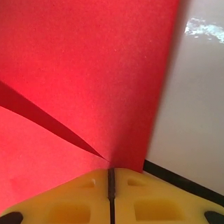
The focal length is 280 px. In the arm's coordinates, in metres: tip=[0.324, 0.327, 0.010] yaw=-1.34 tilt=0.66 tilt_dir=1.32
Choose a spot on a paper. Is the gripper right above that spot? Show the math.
Paper: pixel (72, 15)
Going straight down, the gripper lands at: (115, 181)
Error right in the picture ≈ -0.014 m
Error up in the picture ≈ 0.056 m
Picture right, in the arm's axes = (cos(yaw), sin(yaw)) = (cos(-1.34), sin(-1.34)) = (0.229, -0.973)
Picture up, in the arm's axes = (-sin(yaw), cos(yaw)) = (0.973, 0.229)
Move = error right · picture right + error up · picture up = -0.014 · (0.229, -0.973) + 0.056 · (0.973, 0.229) = (0.051, 0.026) m
New position = tip + move = (0.324, 0.327) + (0.051, 0.026) = (0.375, 0.353) m
Length of the move = √(0.051² + 0.026²) = 0.057 m
Lined up (within 0.02 m)? 0.057 ≥ 0.02, so no
